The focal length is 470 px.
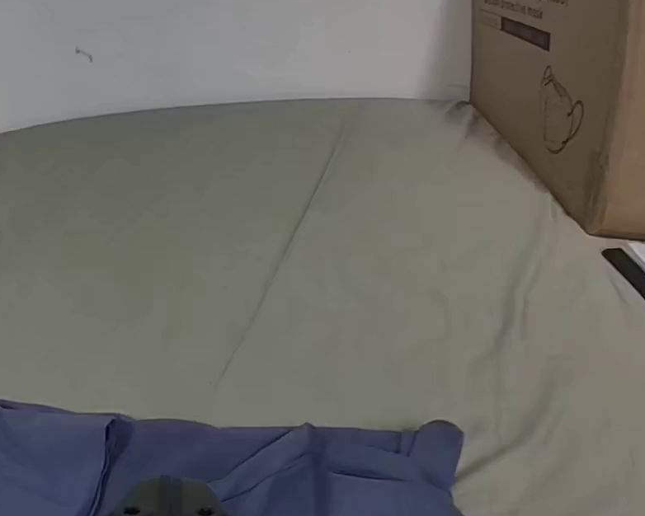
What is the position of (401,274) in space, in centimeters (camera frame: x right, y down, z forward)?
(8.3, 1.7, 49.4)

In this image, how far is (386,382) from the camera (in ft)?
1.221

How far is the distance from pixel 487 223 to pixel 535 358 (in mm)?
230

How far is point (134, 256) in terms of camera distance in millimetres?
511

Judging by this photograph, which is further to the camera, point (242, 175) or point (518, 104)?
point (518, 104)

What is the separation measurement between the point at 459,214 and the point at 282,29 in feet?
2.152

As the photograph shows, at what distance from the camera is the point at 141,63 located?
1.018 meters

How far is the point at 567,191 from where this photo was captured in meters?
0.653

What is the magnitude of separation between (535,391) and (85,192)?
0.660 meters

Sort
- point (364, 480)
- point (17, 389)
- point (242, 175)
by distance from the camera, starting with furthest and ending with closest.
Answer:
point (242, 175), point (17, 389), point (364, 480)

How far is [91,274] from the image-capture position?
18.88 inches

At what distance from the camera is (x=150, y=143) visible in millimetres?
834

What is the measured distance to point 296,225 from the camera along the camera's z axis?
570 millimetres

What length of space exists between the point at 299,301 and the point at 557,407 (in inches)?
9.96

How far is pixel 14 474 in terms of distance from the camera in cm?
25.2

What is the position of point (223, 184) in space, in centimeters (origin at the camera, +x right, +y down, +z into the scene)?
(-14.2, -10.9, 67.1)

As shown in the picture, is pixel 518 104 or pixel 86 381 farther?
pixel 518 104

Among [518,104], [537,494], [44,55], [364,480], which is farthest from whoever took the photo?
[44,55]

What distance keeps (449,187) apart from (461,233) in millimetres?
130

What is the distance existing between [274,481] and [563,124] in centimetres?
64.7

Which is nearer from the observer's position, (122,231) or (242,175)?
(122,231)

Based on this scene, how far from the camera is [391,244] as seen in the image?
0.543 meters

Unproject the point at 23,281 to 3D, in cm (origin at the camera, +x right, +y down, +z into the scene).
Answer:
(-34.2, 2.5, 46.3)
